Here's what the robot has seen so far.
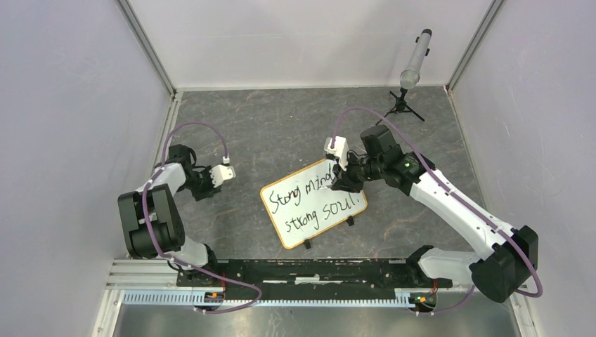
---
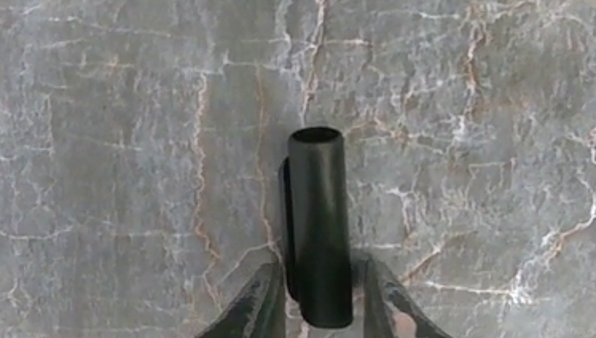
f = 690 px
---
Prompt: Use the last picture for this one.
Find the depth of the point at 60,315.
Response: 0.17 m

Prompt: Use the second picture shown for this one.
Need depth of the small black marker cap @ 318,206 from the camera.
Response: 0.13 m

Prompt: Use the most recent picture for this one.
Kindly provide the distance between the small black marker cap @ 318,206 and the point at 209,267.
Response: 0.04 m

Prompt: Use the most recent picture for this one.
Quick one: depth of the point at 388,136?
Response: 0.14 m

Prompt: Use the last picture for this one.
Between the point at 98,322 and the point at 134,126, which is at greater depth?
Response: the point at 98,322

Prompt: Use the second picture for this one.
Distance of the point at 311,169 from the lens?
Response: 0.13 m

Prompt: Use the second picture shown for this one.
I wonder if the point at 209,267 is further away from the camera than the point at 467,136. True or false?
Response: true

